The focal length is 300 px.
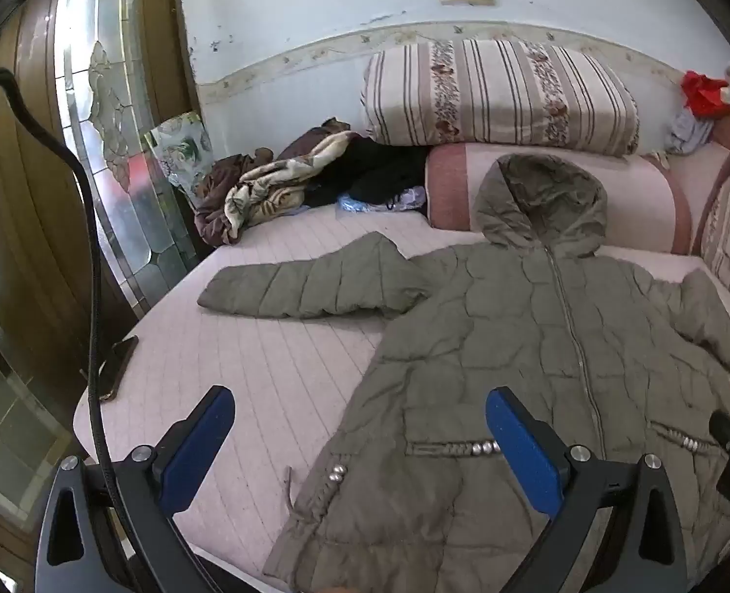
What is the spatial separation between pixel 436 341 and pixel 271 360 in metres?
0.215

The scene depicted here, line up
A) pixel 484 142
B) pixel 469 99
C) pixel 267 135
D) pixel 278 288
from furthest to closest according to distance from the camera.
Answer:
pixel 267 135, pixel 484 142, pixel 469 99, pixel 278 288

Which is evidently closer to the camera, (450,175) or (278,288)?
(278,288)

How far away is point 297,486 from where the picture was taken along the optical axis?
0.234 m

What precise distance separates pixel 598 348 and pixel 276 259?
24.34 inches

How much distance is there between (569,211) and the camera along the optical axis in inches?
19.38

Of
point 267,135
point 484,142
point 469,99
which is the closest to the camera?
point 469,99

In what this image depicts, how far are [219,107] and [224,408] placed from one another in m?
1.373

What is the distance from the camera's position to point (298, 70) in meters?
0.852

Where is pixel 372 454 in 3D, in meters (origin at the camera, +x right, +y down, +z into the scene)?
(0.007, 0.131, 0.225)

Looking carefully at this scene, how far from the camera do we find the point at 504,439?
87 millimetres

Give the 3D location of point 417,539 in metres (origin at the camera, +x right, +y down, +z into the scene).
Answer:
(0.039, 0.172, 0.159)

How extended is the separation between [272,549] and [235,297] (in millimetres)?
418

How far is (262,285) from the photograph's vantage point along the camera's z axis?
1.684 ft

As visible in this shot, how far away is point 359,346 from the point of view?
0.386m

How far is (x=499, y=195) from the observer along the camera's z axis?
515mm

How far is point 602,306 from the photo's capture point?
34.7cm

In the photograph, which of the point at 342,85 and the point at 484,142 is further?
the point at 342,85

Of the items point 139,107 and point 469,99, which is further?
point 139,107

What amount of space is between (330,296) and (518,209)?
39.1cm

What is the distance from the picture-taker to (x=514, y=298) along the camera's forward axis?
39.3 cm

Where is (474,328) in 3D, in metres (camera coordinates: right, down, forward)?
(0.135, 0.038, 0.349)

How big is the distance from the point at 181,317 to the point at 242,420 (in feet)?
1.018
